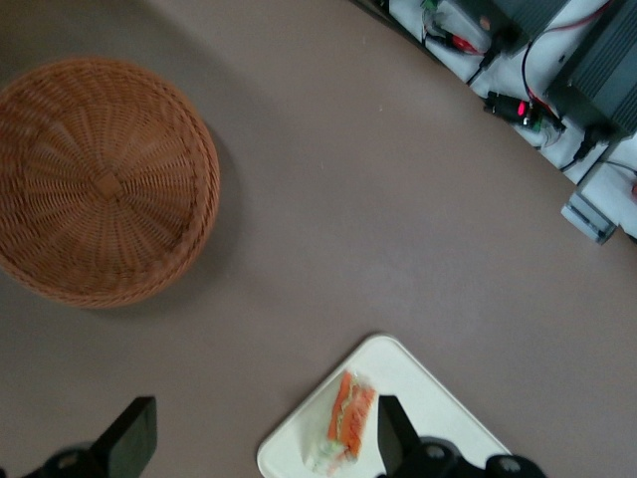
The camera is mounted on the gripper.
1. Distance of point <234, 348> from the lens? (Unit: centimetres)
52.4
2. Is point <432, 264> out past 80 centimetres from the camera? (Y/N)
N.
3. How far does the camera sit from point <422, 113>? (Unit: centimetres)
52.7
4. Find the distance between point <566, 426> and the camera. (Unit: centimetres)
56.4
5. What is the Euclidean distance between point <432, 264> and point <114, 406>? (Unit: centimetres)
47.3
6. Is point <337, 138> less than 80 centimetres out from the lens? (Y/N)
Y.
